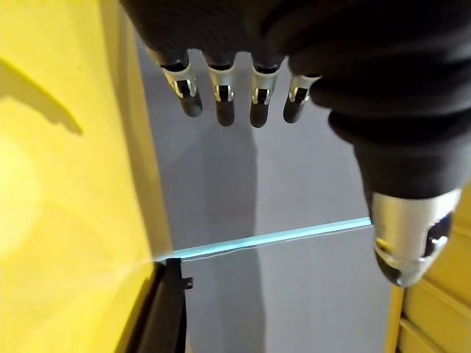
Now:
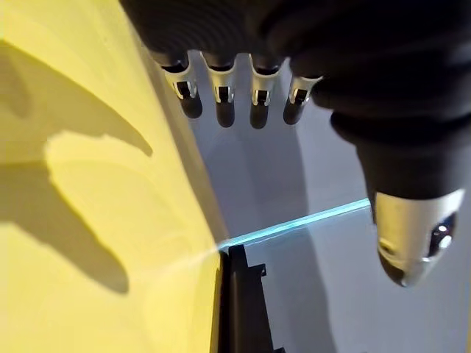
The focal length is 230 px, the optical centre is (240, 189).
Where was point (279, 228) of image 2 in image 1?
[226, 248]
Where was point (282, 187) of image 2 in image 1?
[236, 209]
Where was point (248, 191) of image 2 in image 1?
[202, 207]
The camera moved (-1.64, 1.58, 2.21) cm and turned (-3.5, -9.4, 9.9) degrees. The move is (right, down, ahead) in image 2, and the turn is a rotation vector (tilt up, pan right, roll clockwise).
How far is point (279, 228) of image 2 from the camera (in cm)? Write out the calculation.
In image 1: (226, 248)
Lens distortion: small
Corrected for the turn = (226, 248) rotated by (3.5, 9.4, -9.9) degrees = (273, 232)
Parallax in x = 273 − 279 = -6 px, too small to triangulate
Depth by eye ≈ 71.6 cm
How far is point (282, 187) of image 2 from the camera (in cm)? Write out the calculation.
In image 1: (236, 209)
Lens distortion: small
Corrected for the turn = (236, 209) rotated by (3.5, 9.4, -9.9) degrees = (276, 192)
Parallax in x = 276 − 282 = -6 px, too small to triangulate
Depth by eye ≈ 67.8 cm
